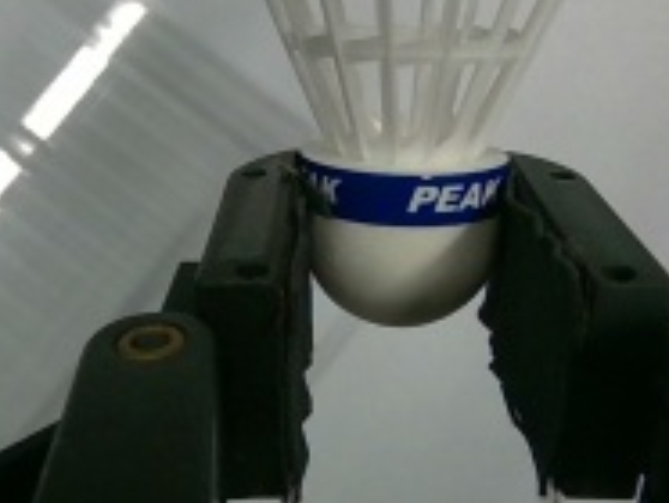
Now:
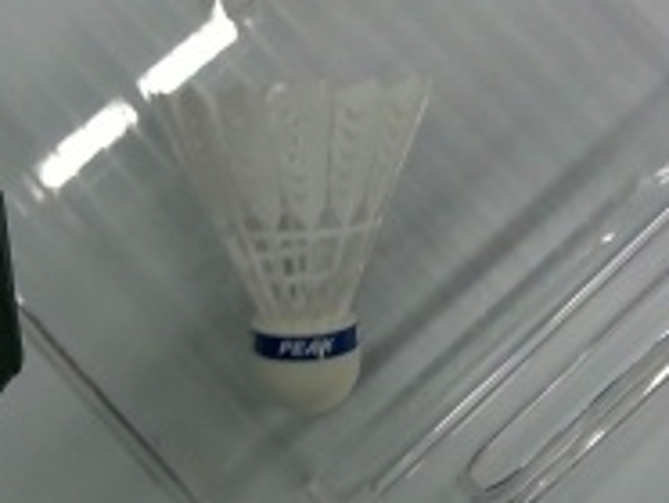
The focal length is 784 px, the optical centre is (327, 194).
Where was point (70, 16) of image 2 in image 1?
out of view
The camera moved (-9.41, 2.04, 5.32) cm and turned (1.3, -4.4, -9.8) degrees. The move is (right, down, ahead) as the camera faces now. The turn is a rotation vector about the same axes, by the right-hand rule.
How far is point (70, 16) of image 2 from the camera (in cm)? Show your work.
Same point in image 1: out of view, so can't triangulate
Depth by eye ≈ 21.8 cm
